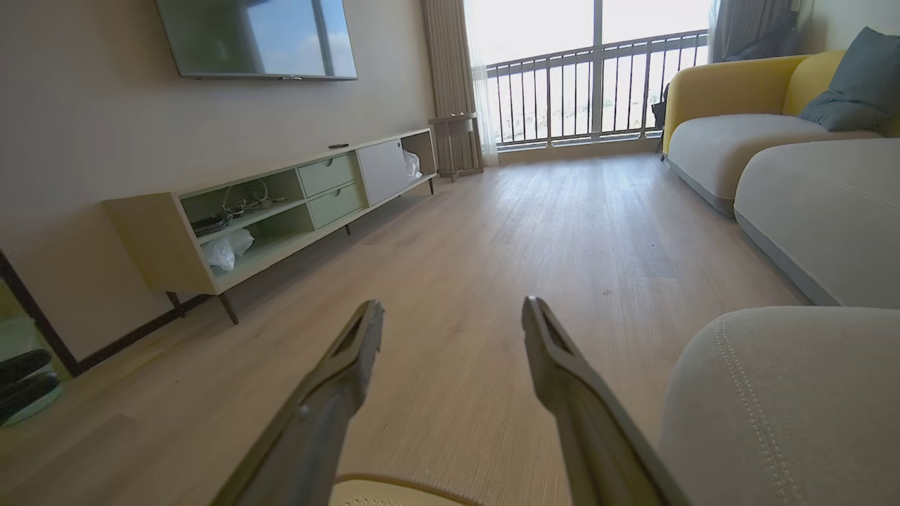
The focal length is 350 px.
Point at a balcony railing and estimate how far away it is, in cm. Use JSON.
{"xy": [551, 109], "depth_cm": 325.9}
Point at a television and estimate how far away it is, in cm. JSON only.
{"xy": [261, 39], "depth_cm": 157.5}
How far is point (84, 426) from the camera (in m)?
0.900
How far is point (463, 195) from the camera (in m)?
2.615
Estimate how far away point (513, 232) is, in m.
1.722
